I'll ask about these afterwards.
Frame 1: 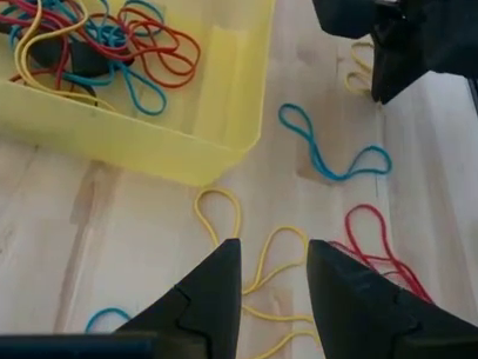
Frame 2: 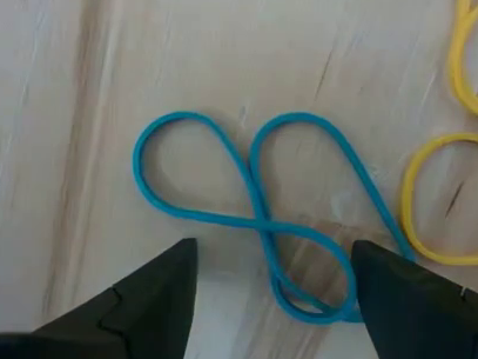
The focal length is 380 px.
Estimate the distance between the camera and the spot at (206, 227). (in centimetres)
10.0 cm
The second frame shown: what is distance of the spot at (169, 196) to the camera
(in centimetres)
9.9 cm
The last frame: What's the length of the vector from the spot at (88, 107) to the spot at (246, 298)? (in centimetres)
6.5 cm
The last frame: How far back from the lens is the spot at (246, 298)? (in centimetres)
10.5 cm
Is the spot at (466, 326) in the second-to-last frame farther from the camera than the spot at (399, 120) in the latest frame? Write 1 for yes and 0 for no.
0
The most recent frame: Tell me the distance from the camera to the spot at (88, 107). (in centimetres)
9.3 cm
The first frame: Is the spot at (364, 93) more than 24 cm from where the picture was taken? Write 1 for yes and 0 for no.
1
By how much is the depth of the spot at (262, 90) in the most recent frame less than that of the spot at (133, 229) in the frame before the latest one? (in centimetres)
15.1 cm
